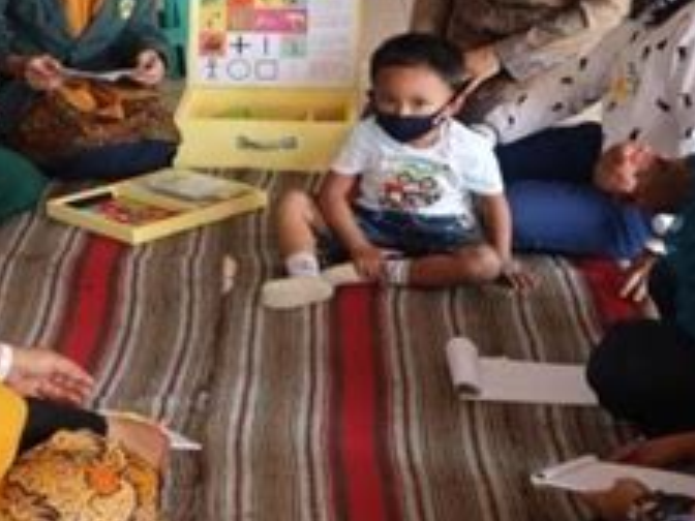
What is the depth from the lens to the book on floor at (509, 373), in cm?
246.3
